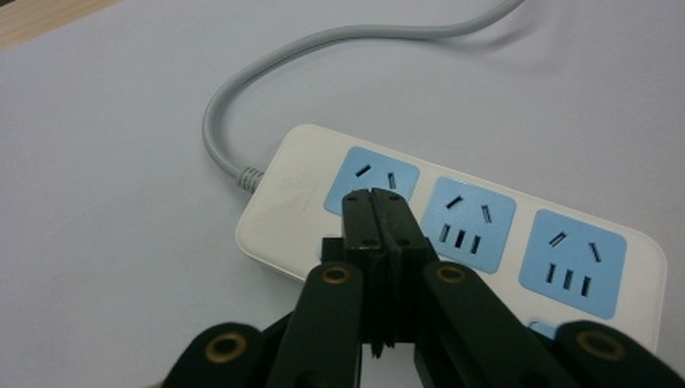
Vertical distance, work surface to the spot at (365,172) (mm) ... 30
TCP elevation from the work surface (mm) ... 67
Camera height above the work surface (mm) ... 175
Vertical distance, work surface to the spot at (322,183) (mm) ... 30
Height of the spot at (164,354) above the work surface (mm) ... 0
